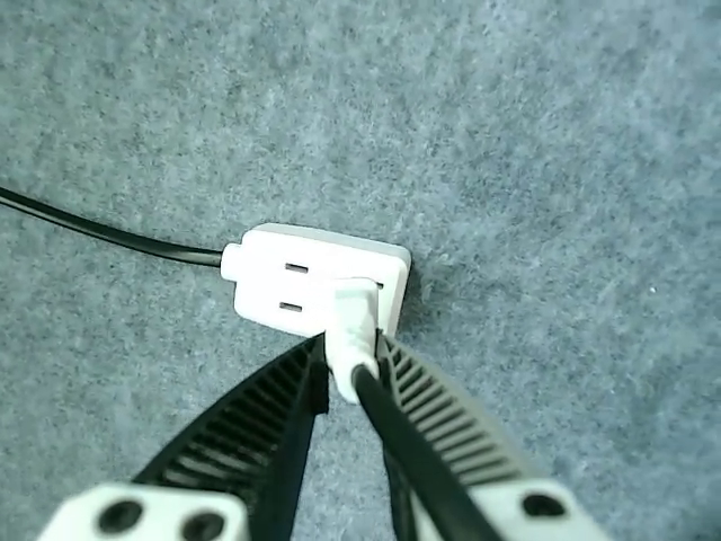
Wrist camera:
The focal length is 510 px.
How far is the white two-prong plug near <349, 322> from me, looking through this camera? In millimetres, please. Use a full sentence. In this image, the depth of the white two-prong plug near <349, 322> is roughly 127 millimetres.
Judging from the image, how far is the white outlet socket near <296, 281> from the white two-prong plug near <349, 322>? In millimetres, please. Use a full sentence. From the white outlet socket near <296, 281> to the white two-prong plug near <349, 322> it is 30 millimetres.
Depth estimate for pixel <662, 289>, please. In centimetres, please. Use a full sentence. In this image, the depth of pixel <662, 289> is roughly 14.8 centimetres.
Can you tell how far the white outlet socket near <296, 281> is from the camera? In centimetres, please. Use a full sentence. The white outlet socket near <296, 281> sits 15.0 centimetres from the camera.
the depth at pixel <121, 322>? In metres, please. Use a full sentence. From where the picture was taken, pixel <121, 322> is about 0.180 metres away.
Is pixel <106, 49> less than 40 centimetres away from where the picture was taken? yes
